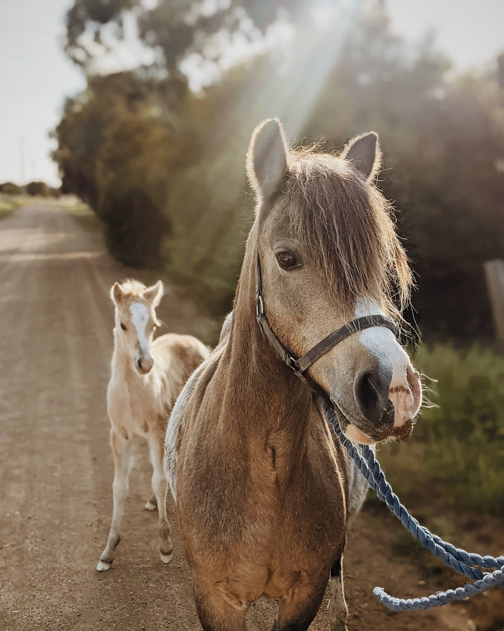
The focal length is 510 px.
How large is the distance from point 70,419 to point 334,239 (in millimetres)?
5604

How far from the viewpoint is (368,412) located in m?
1.44

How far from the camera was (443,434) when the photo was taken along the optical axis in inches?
226

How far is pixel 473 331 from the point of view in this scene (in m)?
10.0

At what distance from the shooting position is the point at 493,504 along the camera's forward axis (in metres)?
4.67

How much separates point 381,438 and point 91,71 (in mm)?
28266

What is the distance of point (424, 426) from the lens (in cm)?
599

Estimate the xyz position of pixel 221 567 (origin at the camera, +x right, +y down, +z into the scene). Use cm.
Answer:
(-12, 100, 203)

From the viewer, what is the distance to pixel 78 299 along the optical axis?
42.5ft

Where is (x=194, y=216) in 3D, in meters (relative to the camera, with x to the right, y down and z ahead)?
(-1.49, -2.54, 13.20)

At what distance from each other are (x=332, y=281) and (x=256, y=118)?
34.9 ft

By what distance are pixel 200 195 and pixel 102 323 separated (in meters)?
4.23

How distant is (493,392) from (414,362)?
1035 mm

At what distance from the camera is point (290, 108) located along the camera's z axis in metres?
9.87

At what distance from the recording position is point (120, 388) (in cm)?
418

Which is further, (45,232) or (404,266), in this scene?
(45,232)

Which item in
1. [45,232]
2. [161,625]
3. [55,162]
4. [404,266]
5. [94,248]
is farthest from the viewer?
[55,162]

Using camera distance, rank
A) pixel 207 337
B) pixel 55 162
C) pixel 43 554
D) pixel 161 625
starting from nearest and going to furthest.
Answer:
pixel 161 625 → pixel 43 554 → pixel 207 337 → pixel 55 162

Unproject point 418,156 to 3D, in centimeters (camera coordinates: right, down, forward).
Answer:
(301, -288, 927)

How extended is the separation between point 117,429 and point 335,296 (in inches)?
119

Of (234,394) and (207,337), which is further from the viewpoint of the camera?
(207,337)

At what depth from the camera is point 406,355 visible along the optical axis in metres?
1.46
